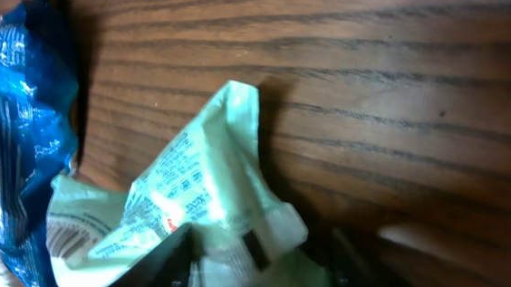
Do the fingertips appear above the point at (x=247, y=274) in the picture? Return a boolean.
True
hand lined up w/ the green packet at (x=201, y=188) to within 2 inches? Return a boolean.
True
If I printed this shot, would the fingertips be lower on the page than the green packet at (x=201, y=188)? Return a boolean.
True
